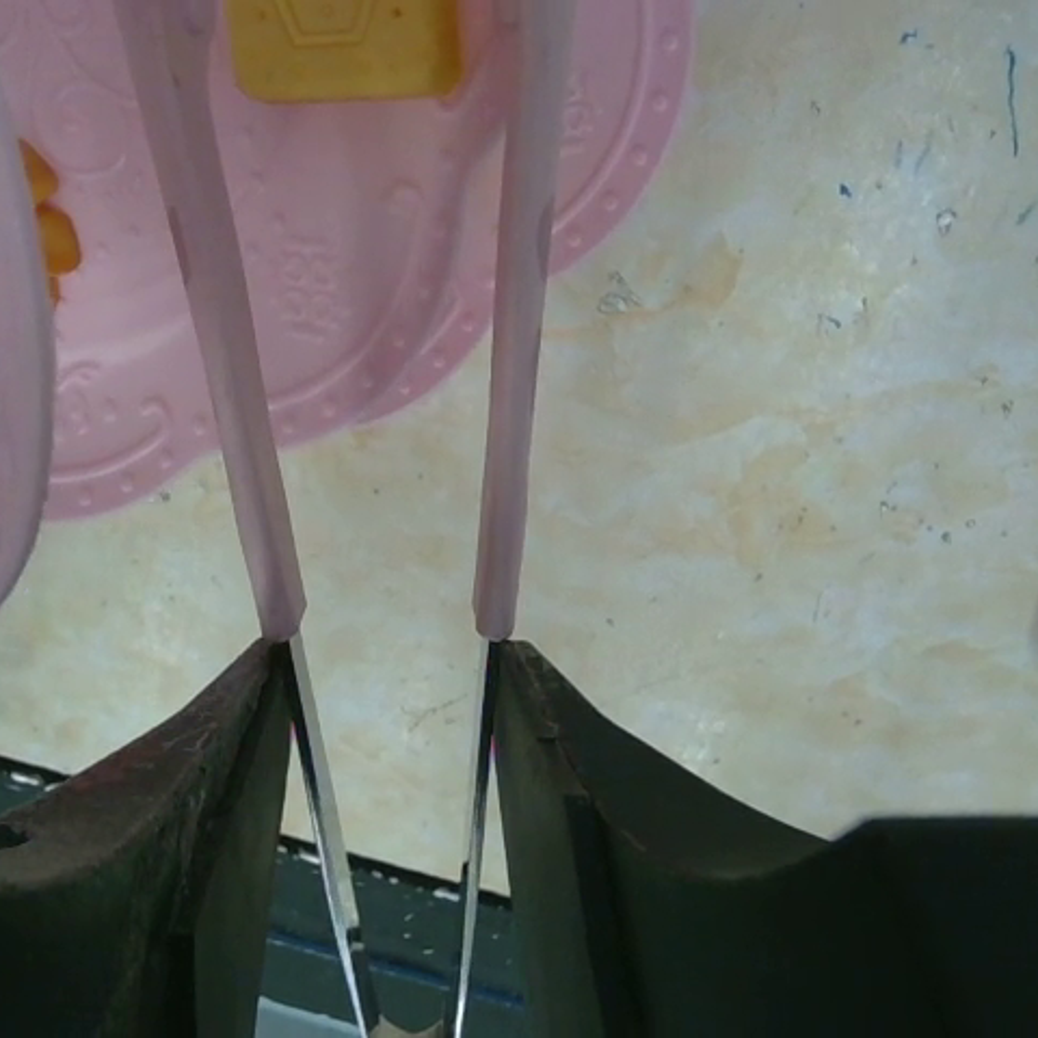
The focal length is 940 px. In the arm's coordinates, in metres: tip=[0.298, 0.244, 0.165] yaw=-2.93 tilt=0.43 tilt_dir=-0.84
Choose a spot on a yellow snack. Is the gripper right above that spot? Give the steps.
Yellow snack: pixel (344, 44)
Going straight down, the gripper lands at: (516, 361)
Gap right in the picture ≈ -0.015 m
Gap up in the picture ≈ 0.086 m
Picture right, in the arm's axes = (cos(yaw), sin(yaw)) = (cos(-2.93), sin(-2.93)) = (-0.978, -0.210)
Picture up, in the arm's axes = (-sin(yaw), cos(yaw)) = (0.210, -0.978)
Move = gap right * picture right + gap up * picture up = -0.015 * (-0.978, -0.210) + 0.086 * (0.210, -0.978) = (0.033, -0.081) m
New position = tip + move = (0.298, 0.244) + (0.033, -0.081) = (0.331, 0.163) m
Distance to move = sqrt(0.033^2 + (-0.081)^2) = 0.087 m
Lined up (within 0.02 m)? 0.087 >= 0.02, so no
